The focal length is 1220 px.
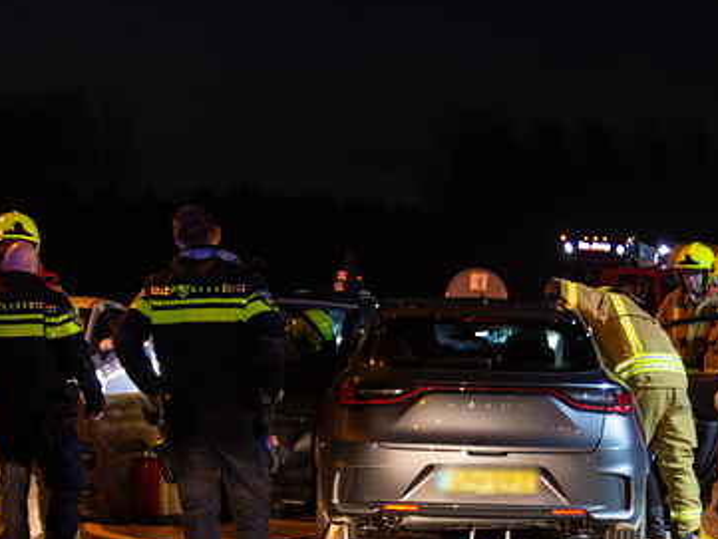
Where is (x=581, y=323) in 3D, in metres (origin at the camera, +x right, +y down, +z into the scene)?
(1.31, 0.32, 7.18)

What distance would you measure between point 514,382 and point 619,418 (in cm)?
60

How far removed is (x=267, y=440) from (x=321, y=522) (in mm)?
1209

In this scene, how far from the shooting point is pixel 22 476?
6496mm

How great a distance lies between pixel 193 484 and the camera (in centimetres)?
583

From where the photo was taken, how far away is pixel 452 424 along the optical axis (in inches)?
254

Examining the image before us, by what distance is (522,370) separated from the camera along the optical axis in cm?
682

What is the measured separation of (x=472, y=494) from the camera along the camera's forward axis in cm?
640

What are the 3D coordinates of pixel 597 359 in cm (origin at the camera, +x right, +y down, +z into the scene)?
(137, 51, 698)

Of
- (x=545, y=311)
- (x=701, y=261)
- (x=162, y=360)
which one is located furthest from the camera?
(x=701, y=261)

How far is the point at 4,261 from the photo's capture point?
657 cm

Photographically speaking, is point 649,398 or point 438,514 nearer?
point 438,514

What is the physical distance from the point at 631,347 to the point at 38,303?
3.68 meters

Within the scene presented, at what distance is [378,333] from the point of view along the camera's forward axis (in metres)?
7.06

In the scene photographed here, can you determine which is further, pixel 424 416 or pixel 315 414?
pixel 315 414

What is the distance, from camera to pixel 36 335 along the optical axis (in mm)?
6421

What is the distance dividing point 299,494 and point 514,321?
2.06 meters

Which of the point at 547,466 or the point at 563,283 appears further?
the point at 563,283

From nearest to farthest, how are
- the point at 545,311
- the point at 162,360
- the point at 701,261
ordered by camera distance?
the point at 162,360 < the point at 545,311 < the point at 701,261

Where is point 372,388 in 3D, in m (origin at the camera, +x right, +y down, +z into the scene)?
(0.08, 0.65, 6.59)

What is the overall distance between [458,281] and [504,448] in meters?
8.95

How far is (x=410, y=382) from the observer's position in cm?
656

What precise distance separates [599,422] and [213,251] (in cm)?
225
